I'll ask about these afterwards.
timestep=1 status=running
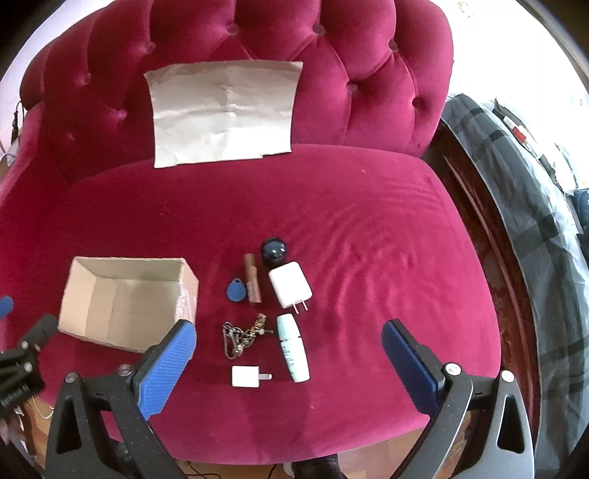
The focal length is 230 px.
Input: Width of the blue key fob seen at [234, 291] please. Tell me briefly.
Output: Somewhere near 1.3 in.
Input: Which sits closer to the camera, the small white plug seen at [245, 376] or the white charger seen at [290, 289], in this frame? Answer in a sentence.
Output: That would be the small white plug.
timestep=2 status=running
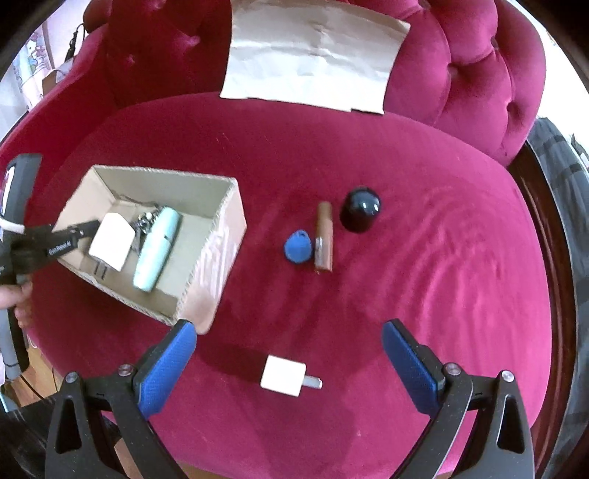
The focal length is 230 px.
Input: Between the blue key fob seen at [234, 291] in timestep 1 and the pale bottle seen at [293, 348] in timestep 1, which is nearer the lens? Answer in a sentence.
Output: The pale bottle sits closer.
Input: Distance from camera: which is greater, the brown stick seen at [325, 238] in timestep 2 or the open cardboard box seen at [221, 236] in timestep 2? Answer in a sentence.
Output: The brown stick is further.
